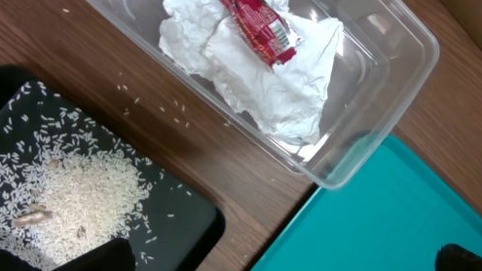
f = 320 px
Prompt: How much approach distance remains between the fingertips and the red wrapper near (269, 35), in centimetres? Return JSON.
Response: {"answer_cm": 29}

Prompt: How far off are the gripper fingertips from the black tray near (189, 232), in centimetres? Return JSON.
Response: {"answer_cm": 31}

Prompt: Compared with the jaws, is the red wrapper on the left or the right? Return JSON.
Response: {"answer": "left"}

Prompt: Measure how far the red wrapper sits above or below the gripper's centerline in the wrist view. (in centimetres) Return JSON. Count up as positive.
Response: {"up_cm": 3}

